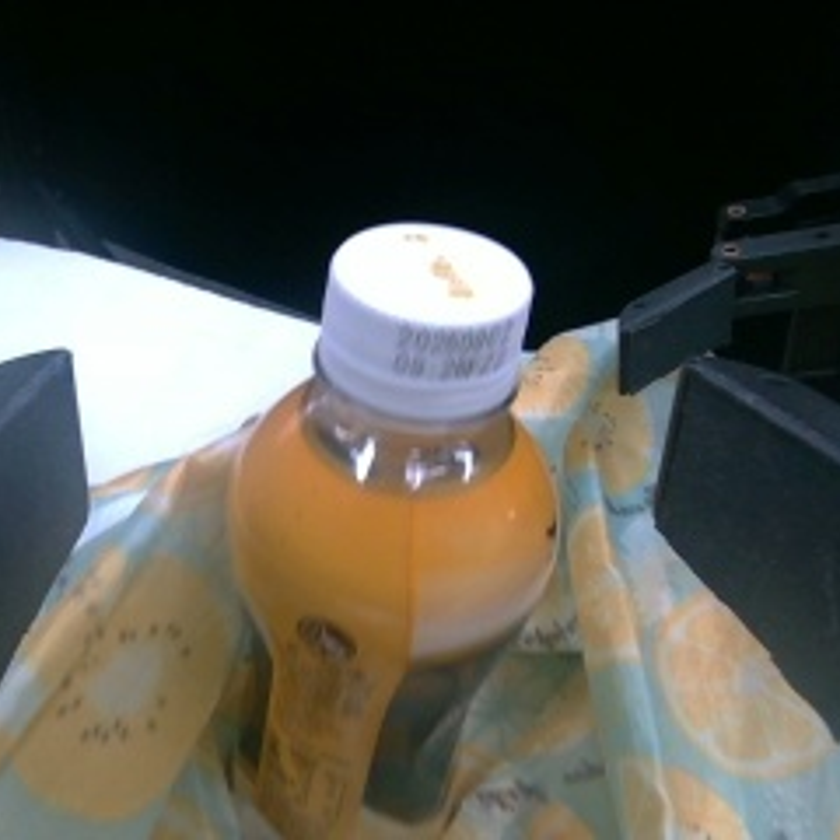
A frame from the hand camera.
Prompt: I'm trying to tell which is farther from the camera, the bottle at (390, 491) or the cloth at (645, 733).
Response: the cloth

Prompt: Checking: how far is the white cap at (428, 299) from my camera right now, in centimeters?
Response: 10.7 centimeters

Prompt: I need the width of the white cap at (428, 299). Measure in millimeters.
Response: 30 millimeters

